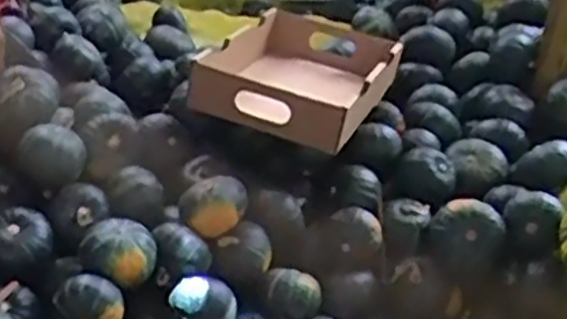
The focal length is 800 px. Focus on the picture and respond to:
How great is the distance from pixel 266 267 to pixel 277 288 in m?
0.038

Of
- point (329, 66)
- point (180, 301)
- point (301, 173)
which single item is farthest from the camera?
point (329, 66)

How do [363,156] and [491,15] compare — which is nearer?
[363,156]

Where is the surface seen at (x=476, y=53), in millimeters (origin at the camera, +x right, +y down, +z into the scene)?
(314, -172, 1316)

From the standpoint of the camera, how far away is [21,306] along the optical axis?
86.2 centimetres

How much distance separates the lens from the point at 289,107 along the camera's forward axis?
0.989 meters

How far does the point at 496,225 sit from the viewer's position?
38.11 inches

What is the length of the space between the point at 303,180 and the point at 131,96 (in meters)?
0.289

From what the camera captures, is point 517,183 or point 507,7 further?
point 507,7

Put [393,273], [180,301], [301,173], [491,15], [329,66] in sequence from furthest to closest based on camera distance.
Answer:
[491,15] > [329,66] > [301,173] > [393,273] > [180,301]

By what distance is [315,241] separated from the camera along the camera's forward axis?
39.73 inches

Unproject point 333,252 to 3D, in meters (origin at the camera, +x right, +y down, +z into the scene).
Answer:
(0.062, 0.117, 0.998)

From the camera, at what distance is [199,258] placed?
90.6cm

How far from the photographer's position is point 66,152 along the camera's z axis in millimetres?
935

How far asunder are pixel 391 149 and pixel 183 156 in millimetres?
274

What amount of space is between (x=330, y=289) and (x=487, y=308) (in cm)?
19.9

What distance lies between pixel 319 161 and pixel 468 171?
0.714ft

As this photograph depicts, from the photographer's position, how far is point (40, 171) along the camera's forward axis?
3.130 ft

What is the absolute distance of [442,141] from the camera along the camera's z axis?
111.4 cm

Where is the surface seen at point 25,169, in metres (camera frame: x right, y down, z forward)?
(-0.318, 0.012, 0.967)

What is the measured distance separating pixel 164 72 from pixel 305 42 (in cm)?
22.1

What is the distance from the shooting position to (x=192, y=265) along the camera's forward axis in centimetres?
89.6

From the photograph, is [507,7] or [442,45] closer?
[442,45]
